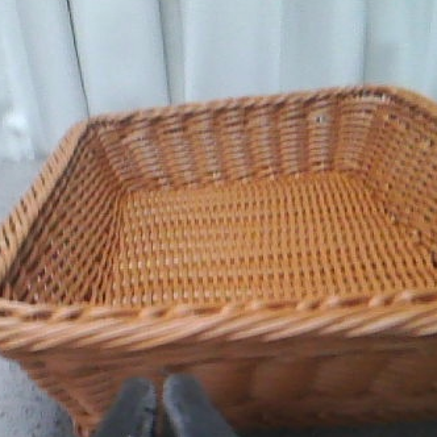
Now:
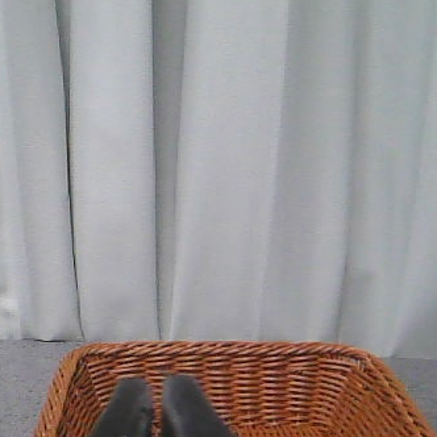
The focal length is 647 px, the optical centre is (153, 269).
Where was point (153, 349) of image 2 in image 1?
[165, 112]
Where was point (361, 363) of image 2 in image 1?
[386, 97]
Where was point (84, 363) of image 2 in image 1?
[94, 131]
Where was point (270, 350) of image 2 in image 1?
[288, 99]
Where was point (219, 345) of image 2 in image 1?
[233, 101]
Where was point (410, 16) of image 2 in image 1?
out of view
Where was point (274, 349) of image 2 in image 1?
[292, 97]
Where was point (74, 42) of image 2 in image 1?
out of view
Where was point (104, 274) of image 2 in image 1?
[111, 73]
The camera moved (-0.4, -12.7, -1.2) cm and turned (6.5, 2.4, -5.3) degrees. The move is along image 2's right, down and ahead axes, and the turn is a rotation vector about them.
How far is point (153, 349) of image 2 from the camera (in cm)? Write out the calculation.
In image 1: (165, 112)
Lens distortion: small
Without the rotation = (165, 112) rotated by (-6.5, -2.4, 5.3) degrees = (149, 188)
Parallax in y = 188 − 349 = -161 px
Pixels from centre = 188 − 269 = -81 px
Depth = (focal length × move down − pixels from centre × move ahead) / parallax = (647 × (-12.7) − (-81) × (-1.2)) / (-161) = (-8216.9 − 97.2) / (-161) = -8314.1 / (-161) = 51.6 cm
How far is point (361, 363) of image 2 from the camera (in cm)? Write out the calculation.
In image 1: (386, 97)
Lens distortion: small
Without the rotation = (386, 97) rotated by (-6.5, -2.4, 5.3) degrees = (362, 195)
Parallax in y = 195 − 363 = -168 px
Pixels from centre = 195 − 269 = -74 px
Depth = (focal length × move down − pixels from centre × move ahead) / parallax = (647 × (-12.7) − (-74) × (-1.2)) / (-168) = (-8216.9 − 88.8) / (-168) = -8305.7 / (-168) = 49.4 cm
